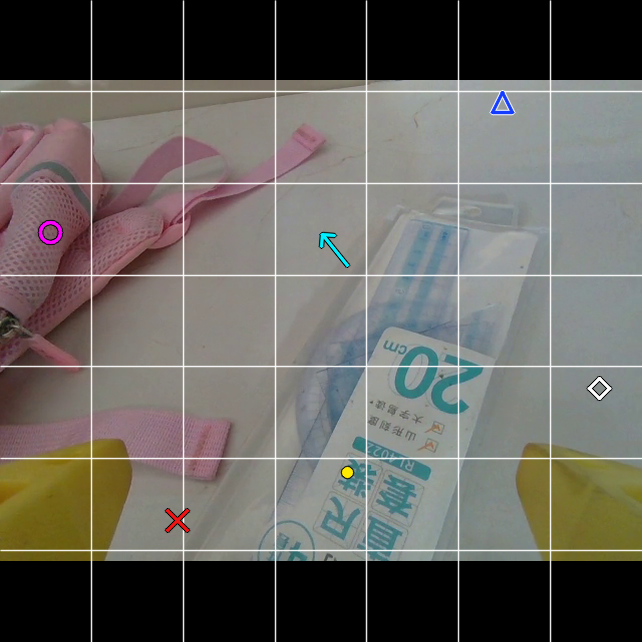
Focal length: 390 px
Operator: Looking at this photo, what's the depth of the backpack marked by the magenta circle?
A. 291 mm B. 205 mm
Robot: B
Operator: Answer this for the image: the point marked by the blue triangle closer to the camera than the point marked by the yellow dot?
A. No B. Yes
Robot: A
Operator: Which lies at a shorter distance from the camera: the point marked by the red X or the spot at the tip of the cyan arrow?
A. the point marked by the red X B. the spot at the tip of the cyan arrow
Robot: A
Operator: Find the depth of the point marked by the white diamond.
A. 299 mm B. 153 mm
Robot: B
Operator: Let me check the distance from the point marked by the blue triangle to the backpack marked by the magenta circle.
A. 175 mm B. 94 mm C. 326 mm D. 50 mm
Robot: C
